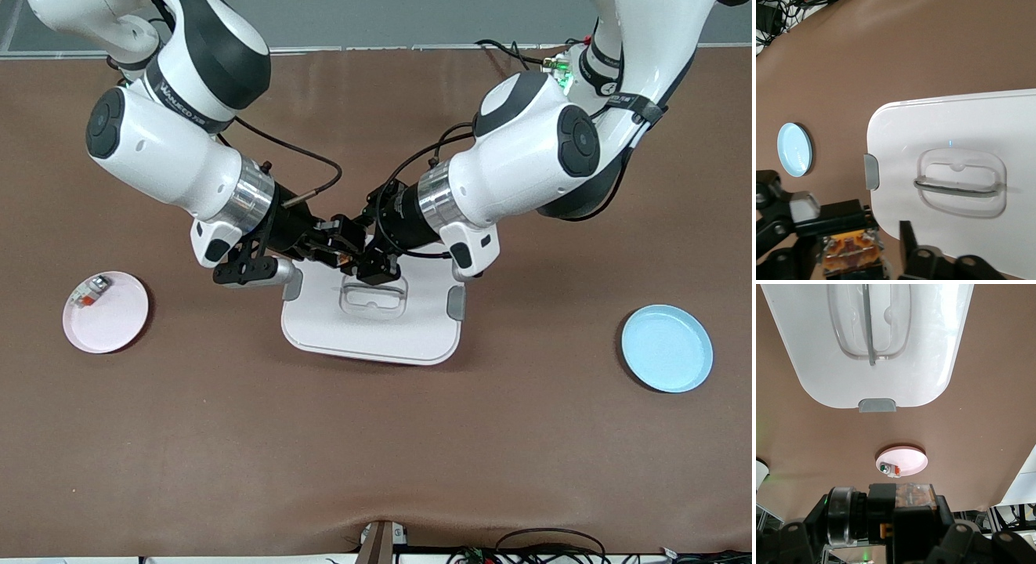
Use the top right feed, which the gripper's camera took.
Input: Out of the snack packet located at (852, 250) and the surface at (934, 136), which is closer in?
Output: The snack packet located at (852, 250).
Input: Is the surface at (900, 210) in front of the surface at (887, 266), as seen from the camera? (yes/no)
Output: No.
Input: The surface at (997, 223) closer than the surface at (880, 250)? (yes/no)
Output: No.
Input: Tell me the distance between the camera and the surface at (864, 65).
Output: 23.7 inches.
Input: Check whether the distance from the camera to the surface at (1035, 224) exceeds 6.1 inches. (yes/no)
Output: Yes.
